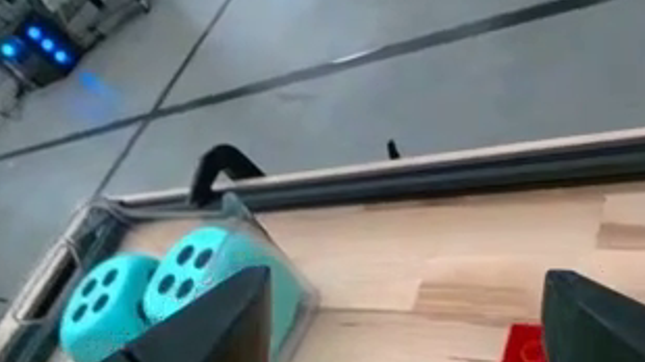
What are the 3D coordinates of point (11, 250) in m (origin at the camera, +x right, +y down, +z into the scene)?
(-1.552, 0.348, 3.423)

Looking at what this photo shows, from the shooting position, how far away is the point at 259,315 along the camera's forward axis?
9.3 centimetres

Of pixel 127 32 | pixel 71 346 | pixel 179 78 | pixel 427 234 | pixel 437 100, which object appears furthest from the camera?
pixel 127 32

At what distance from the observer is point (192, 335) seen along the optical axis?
79mm

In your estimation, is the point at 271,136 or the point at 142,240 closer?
the point at 142,240

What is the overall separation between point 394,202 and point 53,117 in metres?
4.37

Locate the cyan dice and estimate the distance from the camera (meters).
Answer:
[138,283], 0.542 meters

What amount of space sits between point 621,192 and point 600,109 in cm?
139.7

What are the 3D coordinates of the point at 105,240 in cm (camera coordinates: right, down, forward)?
(-24.7, 6.7, 77.7)

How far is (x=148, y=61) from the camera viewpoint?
405.4 centimetres

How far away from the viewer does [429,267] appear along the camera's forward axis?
47.0 centimetres

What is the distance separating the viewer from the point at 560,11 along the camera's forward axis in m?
2.04

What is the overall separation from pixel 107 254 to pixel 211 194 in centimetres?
17.0

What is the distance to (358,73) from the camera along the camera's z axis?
2539 mm

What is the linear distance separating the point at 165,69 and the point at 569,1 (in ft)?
7.83

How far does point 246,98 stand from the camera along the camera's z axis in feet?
9.79

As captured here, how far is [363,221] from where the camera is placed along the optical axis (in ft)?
1.79

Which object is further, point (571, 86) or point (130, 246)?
point (571, 86)
